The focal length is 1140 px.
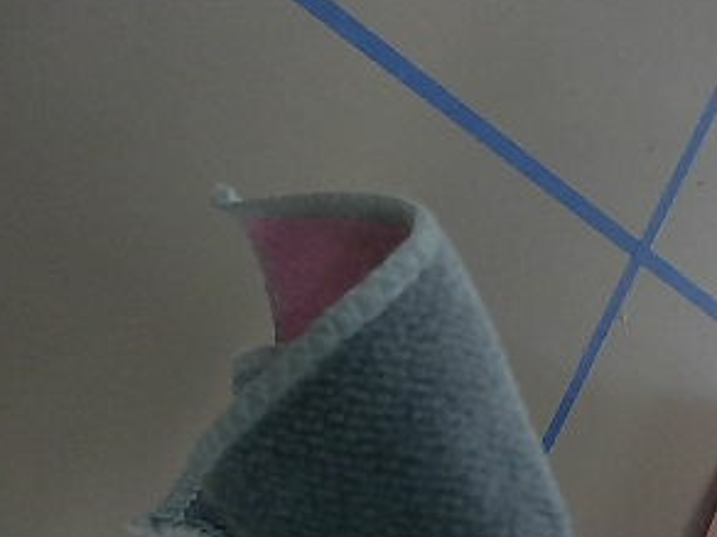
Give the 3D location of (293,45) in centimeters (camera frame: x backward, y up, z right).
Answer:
(-47.4, 9.3, -2.7)

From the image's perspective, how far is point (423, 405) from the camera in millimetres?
163

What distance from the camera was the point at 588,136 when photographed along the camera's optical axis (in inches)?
23.39

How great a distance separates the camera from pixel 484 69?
1.767 ft

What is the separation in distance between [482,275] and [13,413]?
0.235 metres

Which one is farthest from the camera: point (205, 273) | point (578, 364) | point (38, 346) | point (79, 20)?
point (578, 364)

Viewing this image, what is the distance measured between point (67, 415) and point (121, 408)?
22mm

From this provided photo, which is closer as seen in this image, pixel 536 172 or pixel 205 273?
pixel 205 273

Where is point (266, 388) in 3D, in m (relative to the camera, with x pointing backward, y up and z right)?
(-0.168, -0.017, -0.013)

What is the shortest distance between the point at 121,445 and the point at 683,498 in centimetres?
41.0

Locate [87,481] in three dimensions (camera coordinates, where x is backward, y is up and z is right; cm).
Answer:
(-47.7, -8.4, -10.7)

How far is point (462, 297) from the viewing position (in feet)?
0.554

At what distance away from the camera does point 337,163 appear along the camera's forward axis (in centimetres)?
50.4

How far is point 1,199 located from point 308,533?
28.7cm

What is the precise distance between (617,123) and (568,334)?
120 millimetres

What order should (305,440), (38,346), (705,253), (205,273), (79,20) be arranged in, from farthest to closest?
(705,253), (205,273), (38,346), (79,20), (305,440)

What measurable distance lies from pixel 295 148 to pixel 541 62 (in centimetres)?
14.6

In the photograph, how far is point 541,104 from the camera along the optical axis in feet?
1.859

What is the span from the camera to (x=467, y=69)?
53.2cm

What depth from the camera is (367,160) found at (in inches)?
20.24

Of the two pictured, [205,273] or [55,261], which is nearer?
[55,261]

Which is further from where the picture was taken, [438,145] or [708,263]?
[708,263]

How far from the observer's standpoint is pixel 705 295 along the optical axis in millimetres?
697
